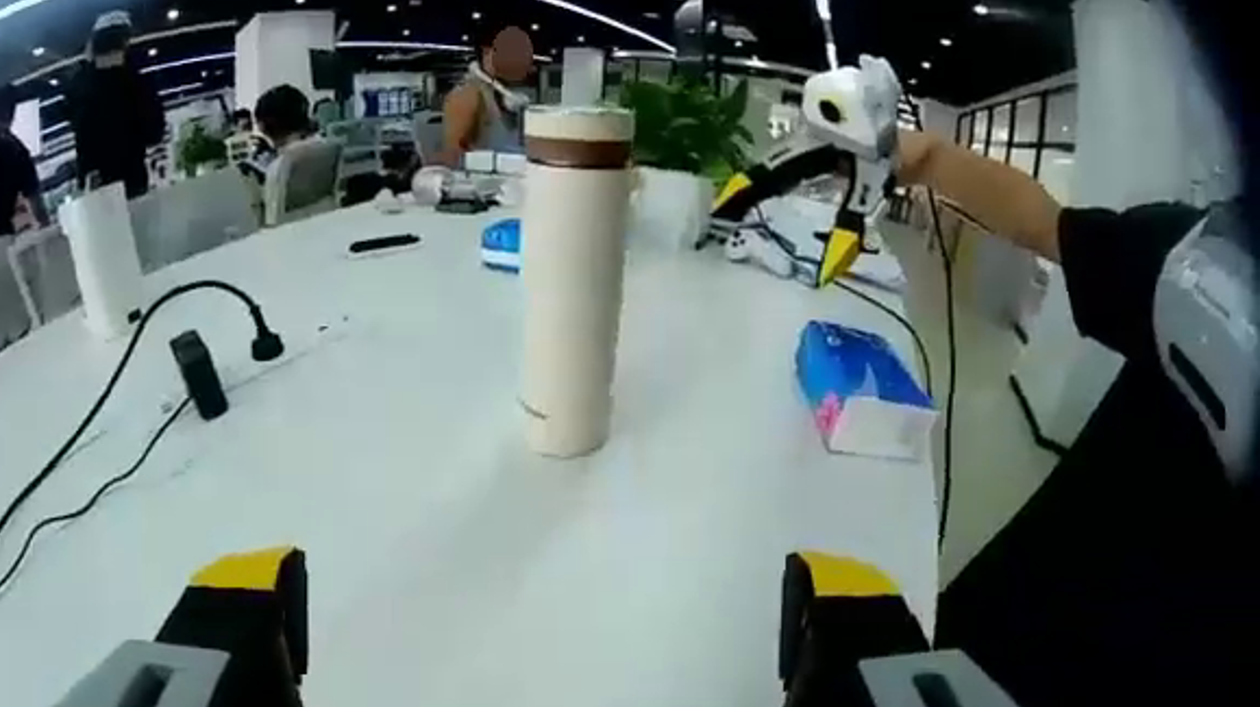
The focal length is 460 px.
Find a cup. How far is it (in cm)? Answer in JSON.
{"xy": [575, 283], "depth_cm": 24.7}
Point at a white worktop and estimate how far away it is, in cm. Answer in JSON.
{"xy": [412, 544], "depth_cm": 23.5}
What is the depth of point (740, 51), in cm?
441.1
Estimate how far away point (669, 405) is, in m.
0.359
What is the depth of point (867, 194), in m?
0.322
